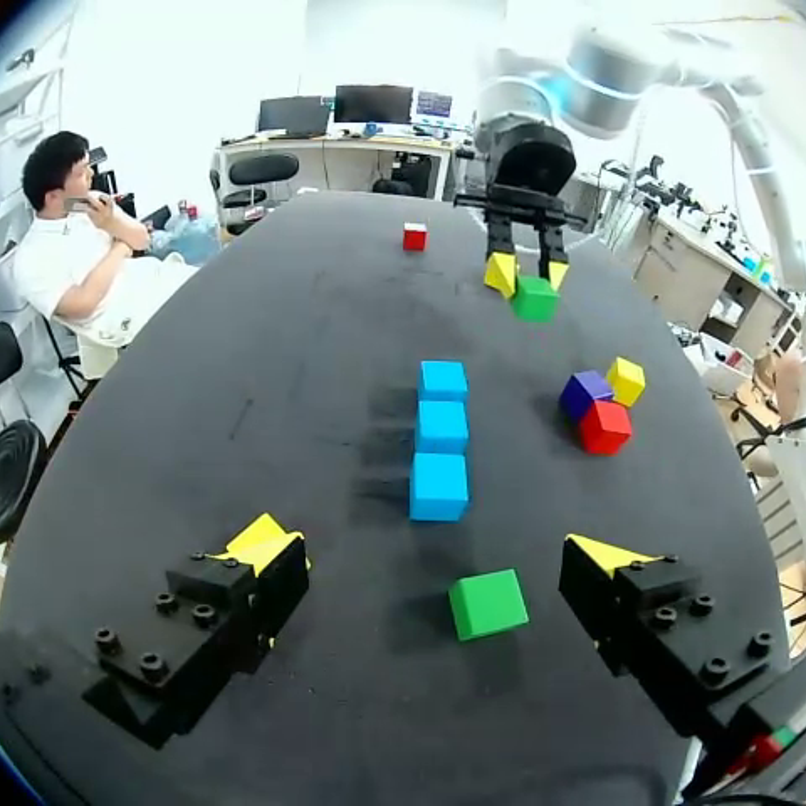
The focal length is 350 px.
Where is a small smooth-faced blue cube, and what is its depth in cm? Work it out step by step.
Position in the image: (440, 420)
Edges: (417, 427), (467, 427)
Size in pixels = 467 − 417 = 50 px
Actual size ≈ 3.2 cm
Depth = focal length × actual size ÷ size in pixels = 350 × 3.2 ÷ 50 = 22.4 cm
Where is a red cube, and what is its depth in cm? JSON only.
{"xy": [605, 427], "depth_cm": 24.2}
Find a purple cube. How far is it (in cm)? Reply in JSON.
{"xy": [586, 387], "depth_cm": 26.9}
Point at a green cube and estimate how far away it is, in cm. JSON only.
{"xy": [486, 603], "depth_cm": 15.1}
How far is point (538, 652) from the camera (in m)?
0.159
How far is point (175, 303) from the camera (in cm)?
32.1
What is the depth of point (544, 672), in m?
0.150
